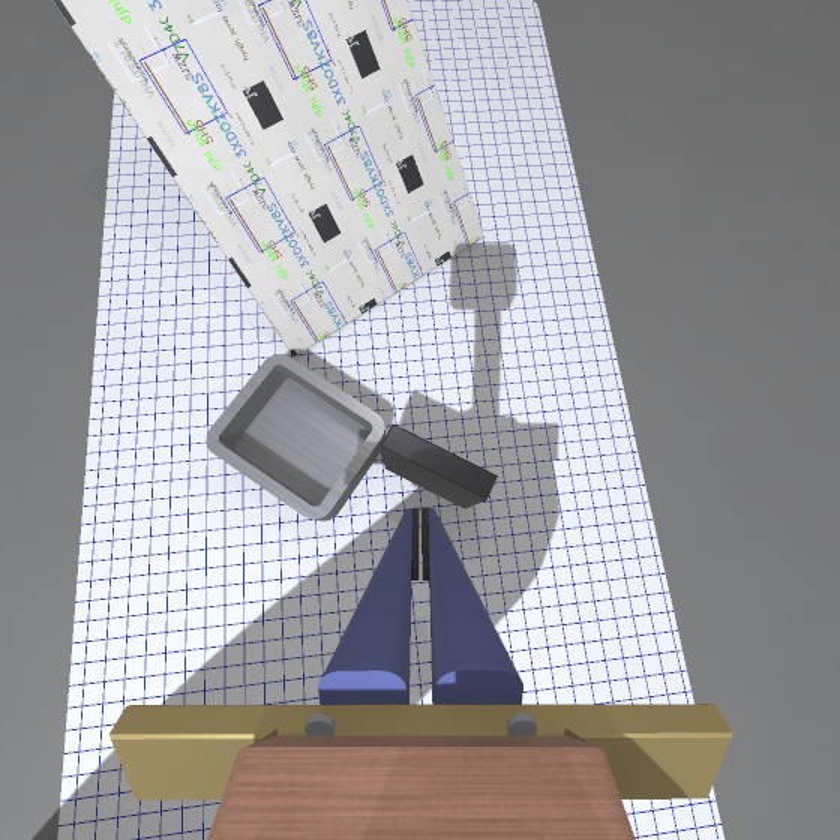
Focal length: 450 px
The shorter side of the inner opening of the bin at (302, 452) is 0.05 m.
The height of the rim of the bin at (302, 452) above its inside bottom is 0.02 m.
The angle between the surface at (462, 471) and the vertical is 90 deg.
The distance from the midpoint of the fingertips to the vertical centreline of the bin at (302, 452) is 0.08 m.
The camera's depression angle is 75 deg.
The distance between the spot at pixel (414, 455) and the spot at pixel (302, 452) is 0.09 m.
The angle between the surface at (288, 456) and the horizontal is 0 deg.
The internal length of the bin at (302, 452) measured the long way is 0.07 m.
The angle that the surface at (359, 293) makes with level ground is 45 deg.
